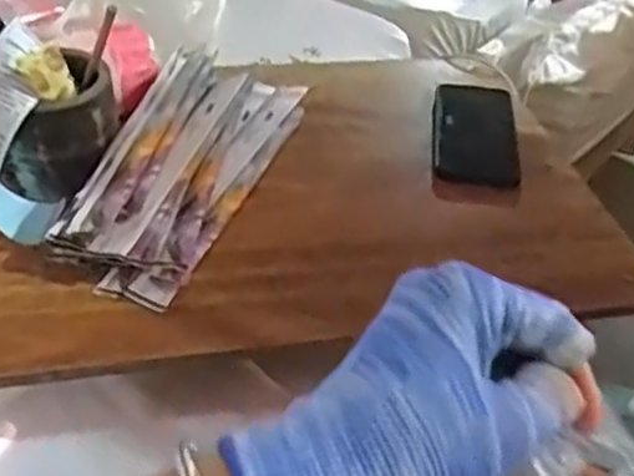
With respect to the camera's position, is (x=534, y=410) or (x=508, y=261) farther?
(x=508, y=261)

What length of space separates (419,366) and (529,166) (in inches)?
20.22

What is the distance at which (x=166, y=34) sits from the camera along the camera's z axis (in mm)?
1267

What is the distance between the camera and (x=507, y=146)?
29.01 inches

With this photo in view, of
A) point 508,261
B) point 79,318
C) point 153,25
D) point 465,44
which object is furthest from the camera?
point 465,44

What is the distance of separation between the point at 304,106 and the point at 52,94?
26.8cm

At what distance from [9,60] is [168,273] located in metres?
0.201

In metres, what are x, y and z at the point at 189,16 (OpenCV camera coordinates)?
(-0.206, -0.359, 1.273)

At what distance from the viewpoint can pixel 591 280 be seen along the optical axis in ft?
2.015

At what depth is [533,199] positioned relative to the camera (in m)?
0.685

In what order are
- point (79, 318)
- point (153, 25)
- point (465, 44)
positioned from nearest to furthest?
point (79, 318) < point (153, 25) < point (465, 44)

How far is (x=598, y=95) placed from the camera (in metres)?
1.545

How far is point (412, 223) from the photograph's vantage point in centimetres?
65.1

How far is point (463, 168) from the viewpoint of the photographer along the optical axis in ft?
2.342

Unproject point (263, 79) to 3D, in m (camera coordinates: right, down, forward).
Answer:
(-0.055, -0.163, 0.802)

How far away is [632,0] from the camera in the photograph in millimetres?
1779

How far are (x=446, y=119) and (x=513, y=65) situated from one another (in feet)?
3.134

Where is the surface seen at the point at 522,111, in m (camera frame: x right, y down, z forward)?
(0.216, -0.133, 0.818)

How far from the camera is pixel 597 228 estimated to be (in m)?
0.656

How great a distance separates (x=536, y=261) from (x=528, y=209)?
6.4 centimetres

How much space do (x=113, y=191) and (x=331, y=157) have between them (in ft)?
0.703

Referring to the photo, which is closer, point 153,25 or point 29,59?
point 29,59

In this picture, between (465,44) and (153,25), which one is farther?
(465,44)
